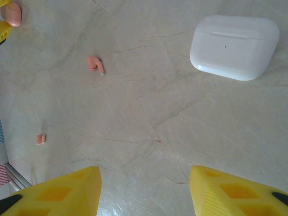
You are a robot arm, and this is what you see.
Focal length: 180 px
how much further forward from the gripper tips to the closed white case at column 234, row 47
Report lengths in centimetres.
6.7 centimetres.
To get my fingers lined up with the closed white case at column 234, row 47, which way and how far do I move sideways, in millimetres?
66 millimetres to the right.
